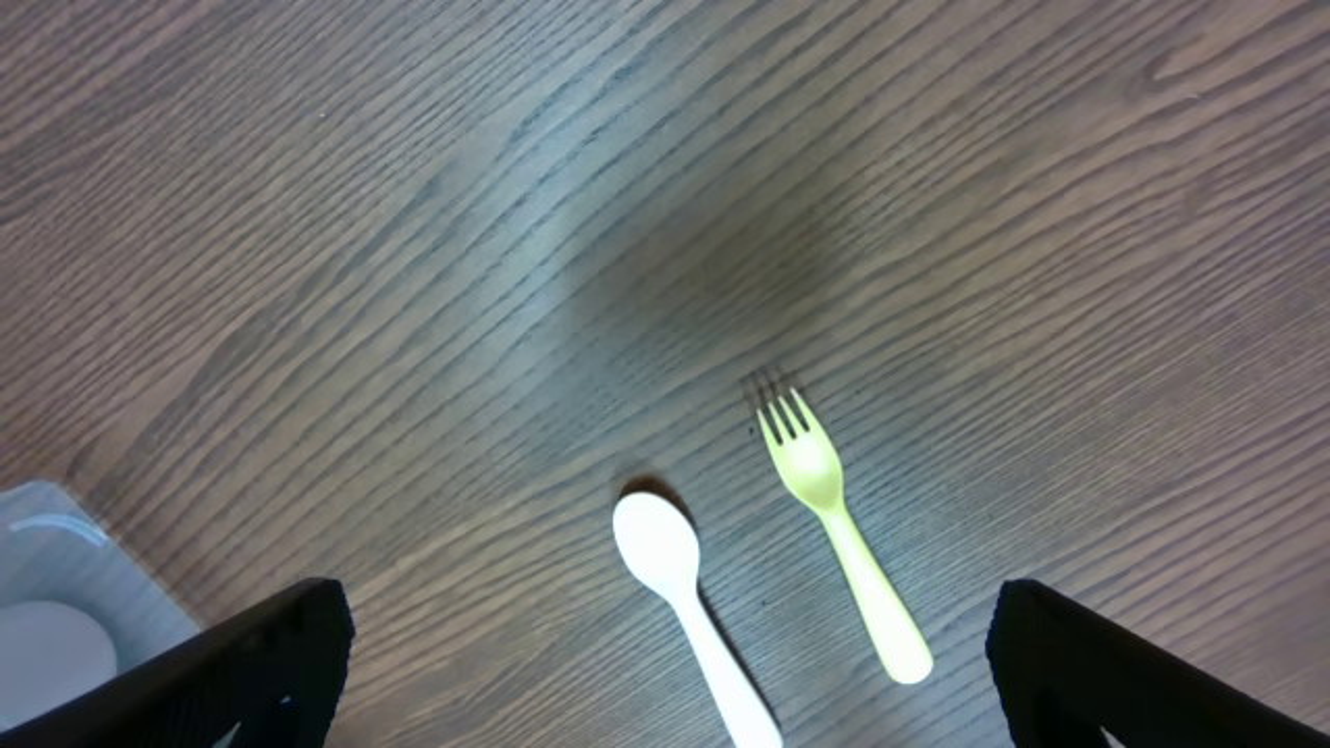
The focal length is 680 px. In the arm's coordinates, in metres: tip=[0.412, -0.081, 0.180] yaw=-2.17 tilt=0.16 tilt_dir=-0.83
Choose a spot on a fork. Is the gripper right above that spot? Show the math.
Fork: at (805, 458)
Spot straight below the gripper: (645, 333)
Error right in the picture ≈ 0.067 m
Error up in the picture ≈ -0.052 m
Picture right, in the arm's axes = (cos(yaw), sin(yaw)) = (cos(-2.17), sin(-2.17)) = (-0.564, -0.826)
Picture up, in the arm's axes = (-sin(yaw), cos(yaw)) = (0.826, -0.564)
Move = error right · picture right + error up · picture up = 0.067 · (-0.564, -0.826) + (-0.052) · (0.826, -0.564) = (-0.081, -0.026) m
Goal = tip + move = (0.412, -0.081) + (-0.081, -0.026) = (0.331, -0.107) m
Length of the move = √((-0.081)² + (-0.026)²) = 0.085 m
Lined up (within 0.02 m)? 0.085 ≥ 0.02, so no
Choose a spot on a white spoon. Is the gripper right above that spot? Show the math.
White spoon: at (653, 530)
Spot straight below the gripper: (645, 333)
Error right in the picture ≈ 0.003 m
Error up in the picture ≈ -0.086 m
Picture right, in the arm's axes = (cos(yaw), sin(yaw)) = (cos(-2.17), sin(-2.17)) = (-0.564, -0.826)
Picture up, in the arm's axes = (-sin(yaw), cos(yaw)) = (0.826, -0.564)
Move = error right · picture right + error up · picture up = 0.003 · (-0.564, -0.826) + (-0.086) · (0.826, -0.564) = (-0.073, 0.046) m
Goal = tip + move = (0.412, -0.081) + (-0.073, 0.046) = (0.339, -0.035) m
Length of the move = √((-0.073)² + 0.046²) = 0.086 m
Lined up (within 0.02 m)? 0.086 ≥ 0.02, so no
